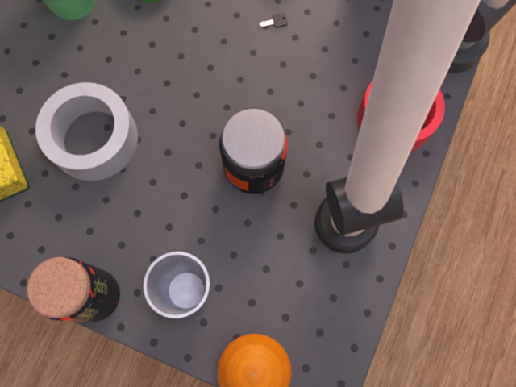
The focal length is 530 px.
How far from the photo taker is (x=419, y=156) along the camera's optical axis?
670 mm

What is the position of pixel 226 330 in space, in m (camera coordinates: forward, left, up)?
(0.614, 0.036, -0.160)

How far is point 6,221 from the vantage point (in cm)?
64.6

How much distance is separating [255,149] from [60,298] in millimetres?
244

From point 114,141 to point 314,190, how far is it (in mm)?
249

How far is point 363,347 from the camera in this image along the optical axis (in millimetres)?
610

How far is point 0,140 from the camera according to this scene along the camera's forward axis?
63.0 centimetres

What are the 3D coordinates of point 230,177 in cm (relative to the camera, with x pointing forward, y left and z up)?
(61.9, 3.2, 1.8)

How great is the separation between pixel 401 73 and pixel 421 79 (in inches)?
0.47

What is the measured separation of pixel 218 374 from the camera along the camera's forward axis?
55.6 cm

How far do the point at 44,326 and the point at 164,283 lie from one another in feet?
3.067

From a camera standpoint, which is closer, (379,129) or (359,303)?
(379,129)

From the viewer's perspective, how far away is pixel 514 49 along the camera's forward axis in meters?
1.594

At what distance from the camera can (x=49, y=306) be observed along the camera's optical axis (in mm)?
496

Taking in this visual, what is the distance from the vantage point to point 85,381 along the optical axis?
1.347 m

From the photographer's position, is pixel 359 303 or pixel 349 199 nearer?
pixel 349 199

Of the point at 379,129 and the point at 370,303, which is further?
the point at 370,303

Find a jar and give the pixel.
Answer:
(253, 150)
